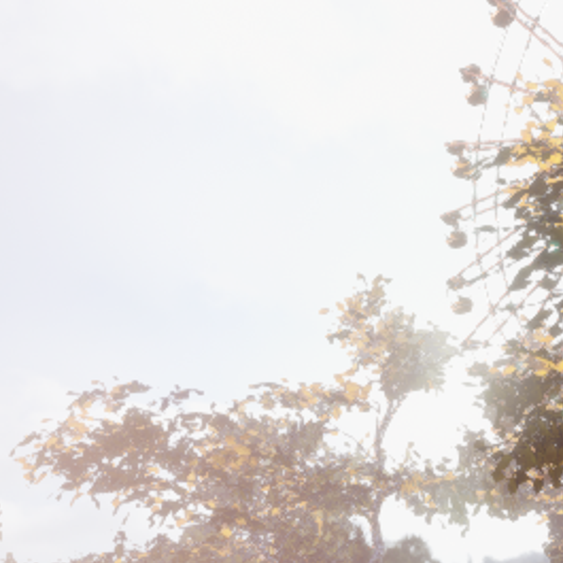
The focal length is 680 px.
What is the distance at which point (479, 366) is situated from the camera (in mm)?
49880

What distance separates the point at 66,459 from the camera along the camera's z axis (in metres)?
53.5

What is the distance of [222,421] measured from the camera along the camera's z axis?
65.3 meters

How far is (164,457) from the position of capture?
49322mm

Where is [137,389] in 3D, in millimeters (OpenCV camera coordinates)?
(-9713, 8070, 51084)

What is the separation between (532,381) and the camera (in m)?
19.1

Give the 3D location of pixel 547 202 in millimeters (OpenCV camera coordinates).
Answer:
(8174, -2414, 20369)

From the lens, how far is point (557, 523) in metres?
67.1

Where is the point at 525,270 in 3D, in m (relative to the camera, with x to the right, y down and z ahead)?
(5.11, -0.23, 13.73)

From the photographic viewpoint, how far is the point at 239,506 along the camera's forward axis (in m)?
48.9

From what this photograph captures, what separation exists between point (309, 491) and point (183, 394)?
12106 millimetres

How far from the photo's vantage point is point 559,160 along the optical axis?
20.8 meters

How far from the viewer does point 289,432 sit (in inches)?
2469
